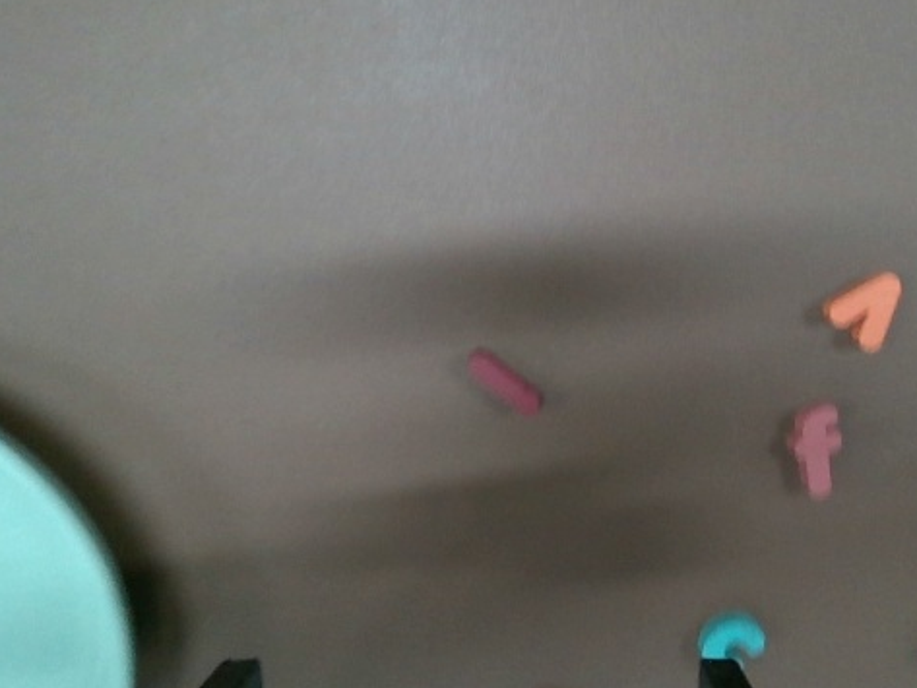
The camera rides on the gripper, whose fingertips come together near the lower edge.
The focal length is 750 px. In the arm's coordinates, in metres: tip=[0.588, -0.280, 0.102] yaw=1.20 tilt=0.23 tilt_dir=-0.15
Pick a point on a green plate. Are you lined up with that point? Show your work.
Green plate: at (16, 626)
Where the gripper would land: (484, 474)
Offset right in the image: about -0.169 m
Offset up in the image: about -0.048 m
Image right, in the arm's axes = (cos(yaw), sin(yaw)) = (cos(1.20), sin(1.20)) = (0.362, 0.932)
Image up, in the arm's axes = (-sin(yaw), cos(yaw)) = (-0.932, 0.362)
Move = offset right * image right + offset up * image up = -0.169 * (0.362, 0.932) + (-0.048) * (-0.932, 0.362) = (-0.016, -0.175) m
Goal = tip + move = (0.588, -0.280) + (-0.016, -0.175) = (0.572, -0.455) m
Distance to move = sqrt((-0.016)^2 + (-0.175)^2) = 0.176 m
Lined up (within 0.02 m)? 0.176 >= 0.02, so no
